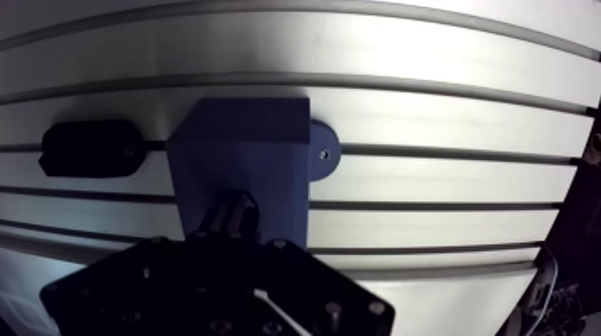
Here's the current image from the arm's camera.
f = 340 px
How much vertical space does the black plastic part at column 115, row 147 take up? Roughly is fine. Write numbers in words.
Two centimetres.

